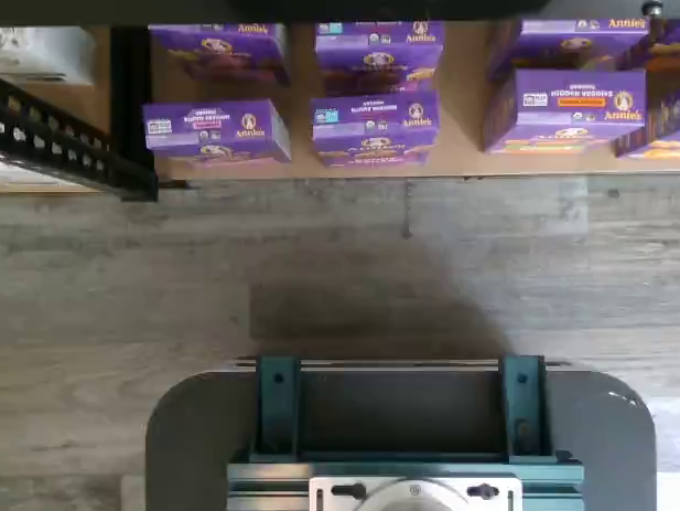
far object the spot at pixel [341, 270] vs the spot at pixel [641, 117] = the spot at pixel [341, 270]
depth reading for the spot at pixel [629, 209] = 99.1 cm
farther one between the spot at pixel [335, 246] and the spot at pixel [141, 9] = the spot at pixel [335, 246]
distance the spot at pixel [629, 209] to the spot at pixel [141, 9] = 85.2 cm
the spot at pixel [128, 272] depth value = 103.1 cm
